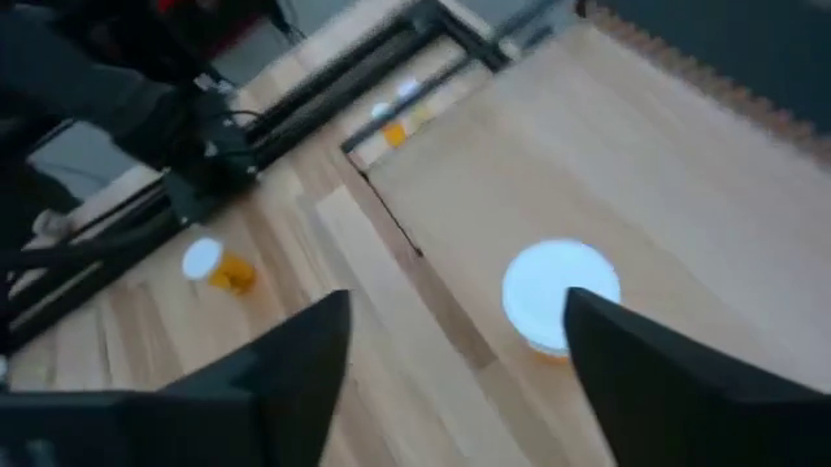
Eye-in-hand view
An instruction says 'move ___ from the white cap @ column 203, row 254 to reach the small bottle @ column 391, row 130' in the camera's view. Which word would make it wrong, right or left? Left
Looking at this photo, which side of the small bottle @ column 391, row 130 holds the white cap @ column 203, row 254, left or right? Left
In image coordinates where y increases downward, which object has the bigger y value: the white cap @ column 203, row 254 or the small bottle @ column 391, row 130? The white cap
